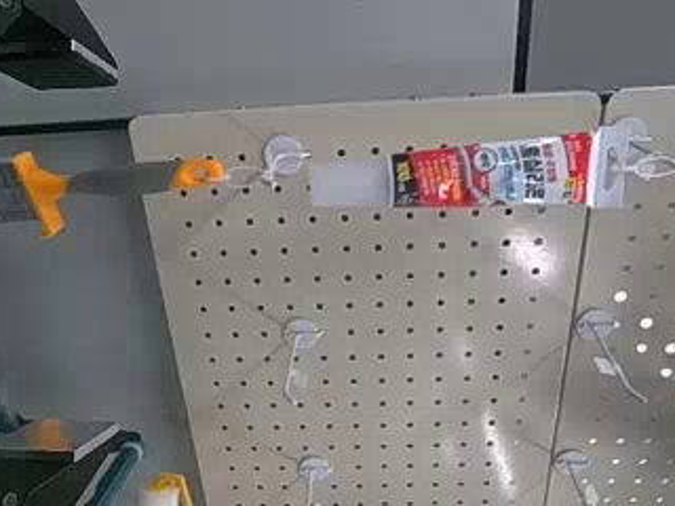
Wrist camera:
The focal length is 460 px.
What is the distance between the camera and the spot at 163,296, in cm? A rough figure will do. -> Roughly 45 centimeters.
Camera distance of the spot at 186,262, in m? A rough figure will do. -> The spot at 186,262 sits about 0.43 meters away.
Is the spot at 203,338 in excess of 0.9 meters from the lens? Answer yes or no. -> no
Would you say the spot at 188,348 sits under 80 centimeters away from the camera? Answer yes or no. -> yes
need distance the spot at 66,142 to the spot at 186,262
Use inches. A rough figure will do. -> 6 inches
